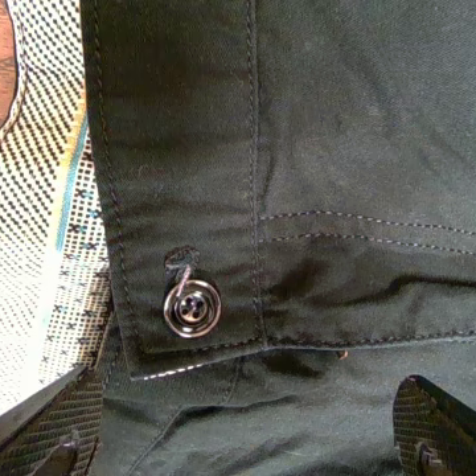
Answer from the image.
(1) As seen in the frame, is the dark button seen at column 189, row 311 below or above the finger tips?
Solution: above
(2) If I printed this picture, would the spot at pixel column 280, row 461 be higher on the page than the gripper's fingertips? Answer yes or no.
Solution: no
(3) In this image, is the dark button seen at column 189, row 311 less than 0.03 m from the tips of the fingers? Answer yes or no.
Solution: no
